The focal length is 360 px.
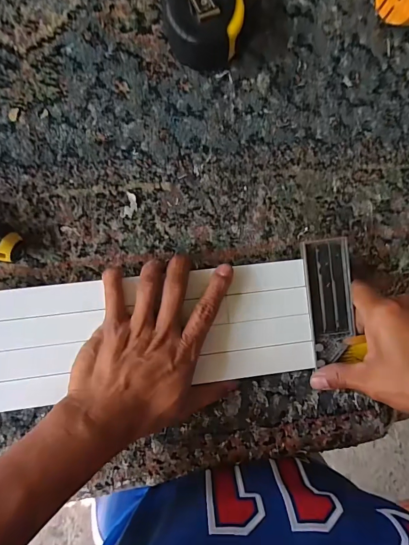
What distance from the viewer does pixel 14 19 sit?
349 millimetres

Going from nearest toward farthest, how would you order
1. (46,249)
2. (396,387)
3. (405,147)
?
(396,387)
(46,249)
(405,147)

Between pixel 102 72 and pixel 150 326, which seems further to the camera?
pixel 102 72

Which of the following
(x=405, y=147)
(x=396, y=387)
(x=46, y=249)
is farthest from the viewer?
(x=405, y=147)

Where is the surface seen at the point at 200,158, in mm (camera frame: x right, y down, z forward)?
(-3, -106, 353)

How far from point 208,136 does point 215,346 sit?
0.649 feet

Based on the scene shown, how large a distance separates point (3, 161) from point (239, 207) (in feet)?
0.707

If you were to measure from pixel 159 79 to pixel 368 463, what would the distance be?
4.644 feet

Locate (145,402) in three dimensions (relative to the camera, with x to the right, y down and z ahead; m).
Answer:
(-0.045, 0.100, 0.267)

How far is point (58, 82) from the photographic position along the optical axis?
348 millimetres

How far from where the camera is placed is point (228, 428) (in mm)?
327

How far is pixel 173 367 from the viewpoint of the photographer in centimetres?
27.7

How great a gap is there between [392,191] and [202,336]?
0.244 m

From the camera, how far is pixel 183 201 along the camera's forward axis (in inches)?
13.68

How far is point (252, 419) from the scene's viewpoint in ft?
1.082

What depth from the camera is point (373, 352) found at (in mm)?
271

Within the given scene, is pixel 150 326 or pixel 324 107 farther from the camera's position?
pixel 324 107

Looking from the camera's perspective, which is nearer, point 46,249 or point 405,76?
point 46,249

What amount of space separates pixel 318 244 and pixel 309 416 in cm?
16.6

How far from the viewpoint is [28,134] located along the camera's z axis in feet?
1.121

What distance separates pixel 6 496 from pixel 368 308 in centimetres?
27.9

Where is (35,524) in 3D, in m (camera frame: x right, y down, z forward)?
(-0.110, 0.163, 0.220)

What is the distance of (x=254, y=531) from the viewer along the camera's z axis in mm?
239
